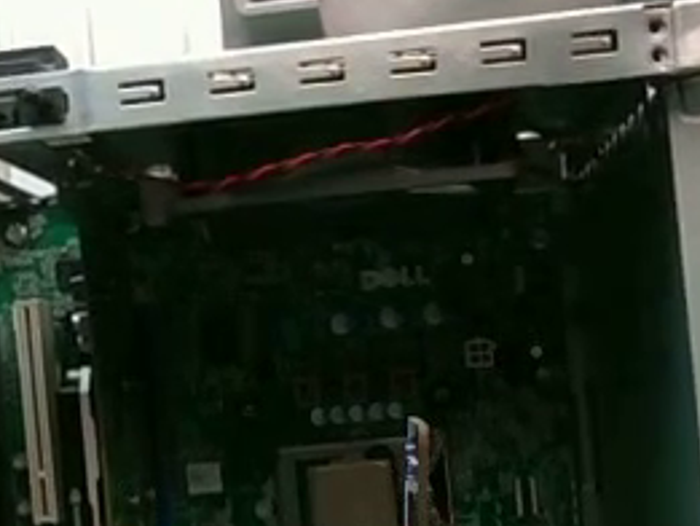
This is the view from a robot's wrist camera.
Which is closer to where the photo was taken from, point (x=189, y=224) or point (x=666, y=165)?
point (x=666, y=165)
Which lies at the greater depth: point (x=671, y=33) or point (x=127, y=250)?
point (x=127, y=250)
What depth would a depth sensor at the camera report for point (x=451, y=489) (meters)? Leave out the unit.
0.399
What depth would a depth sensor at the camera report for point (x=183, y=71) (meters)? Leave out the unit.
0.263
Does point (x=183, y=165) fall at a range of less than 0.4 m from the camera? Reply YES or NO.
YES.
How long would a straight line from point (x=671, y=33) to point (x=189, y=224) be (meters)? Leave out the unit.
0.213
